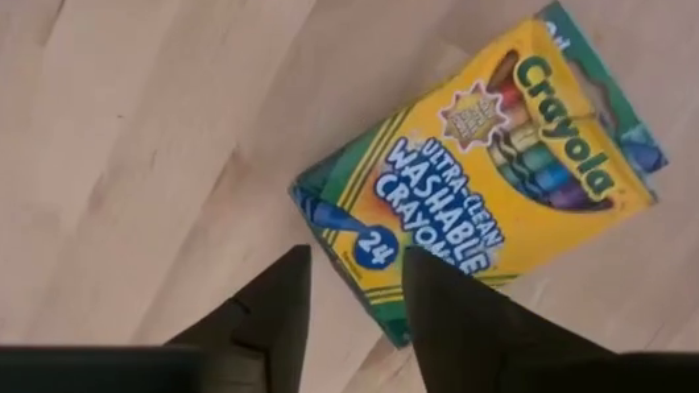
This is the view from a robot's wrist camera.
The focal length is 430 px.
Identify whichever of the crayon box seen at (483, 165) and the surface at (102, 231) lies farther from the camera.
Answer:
the surface at (102, 231)
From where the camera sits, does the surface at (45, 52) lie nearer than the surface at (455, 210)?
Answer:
no
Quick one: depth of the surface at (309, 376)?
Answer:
approximately 19 centimetres
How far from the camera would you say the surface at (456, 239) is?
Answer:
approximately 15 centimetres
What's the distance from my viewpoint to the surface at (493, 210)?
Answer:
approximately 15 centimetres
